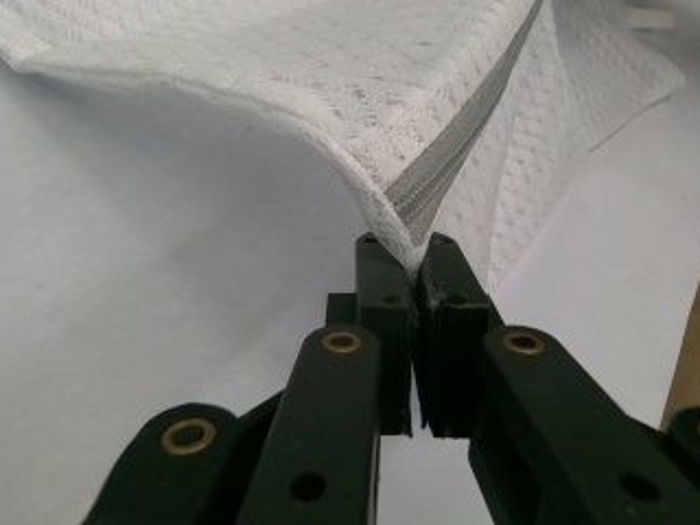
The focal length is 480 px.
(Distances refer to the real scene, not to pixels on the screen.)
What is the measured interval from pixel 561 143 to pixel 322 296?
4.80 inches

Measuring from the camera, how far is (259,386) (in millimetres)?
124

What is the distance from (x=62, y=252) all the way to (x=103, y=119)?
4.0 centimetres

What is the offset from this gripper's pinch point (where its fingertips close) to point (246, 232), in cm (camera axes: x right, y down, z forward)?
(-4.1, -1.5, 2.4)

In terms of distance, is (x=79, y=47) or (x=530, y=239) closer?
(x=79, y=47)

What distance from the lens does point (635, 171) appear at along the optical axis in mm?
221

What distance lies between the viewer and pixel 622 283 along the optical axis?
0.629ft

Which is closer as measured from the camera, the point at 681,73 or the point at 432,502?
the point at 432,502

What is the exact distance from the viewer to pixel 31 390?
0.344ft

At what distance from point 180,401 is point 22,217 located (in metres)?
0.06

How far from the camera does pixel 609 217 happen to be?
0.663ft

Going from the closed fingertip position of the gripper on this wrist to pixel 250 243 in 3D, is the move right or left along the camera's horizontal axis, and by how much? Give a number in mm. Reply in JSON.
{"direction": "left", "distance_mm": 40}

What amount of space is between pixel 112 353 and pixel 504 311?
0.392 ft

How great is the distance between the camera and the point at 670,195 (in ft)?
0.74

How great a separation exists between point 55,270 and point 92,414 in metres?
0.04

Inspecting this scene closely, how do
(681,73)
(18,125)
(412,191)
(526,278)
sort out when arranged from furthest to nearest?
(681,73), (526,278), (18,125), (412,191)

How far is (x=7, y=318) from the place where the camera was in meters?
0.11

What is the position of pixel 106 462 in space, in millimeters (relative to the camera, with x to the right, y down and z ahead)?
(-55, 45, 106)

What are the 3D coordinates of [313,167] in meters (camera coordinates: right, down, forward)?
(-0.011, -0.030, 0.150)

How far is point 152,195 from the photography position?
0.422ft

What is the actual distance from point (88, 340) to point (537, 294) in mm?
142

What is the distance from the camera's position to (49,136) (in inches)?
4.84

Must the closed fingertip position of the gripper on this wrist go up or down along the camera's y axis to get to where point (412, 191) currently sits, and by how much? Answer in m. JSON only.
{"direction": "up", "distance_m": 0.022}

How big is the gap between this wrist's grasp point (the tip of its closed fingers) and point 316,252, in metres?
0.04

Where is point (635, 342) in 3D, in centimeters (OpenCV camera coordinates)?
(11.2, 3.1, 18.4)

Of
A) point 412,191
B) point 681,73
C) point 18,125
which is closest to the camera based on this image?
point 412,191

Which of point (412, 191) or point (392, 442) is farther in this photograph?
point (392, 442)
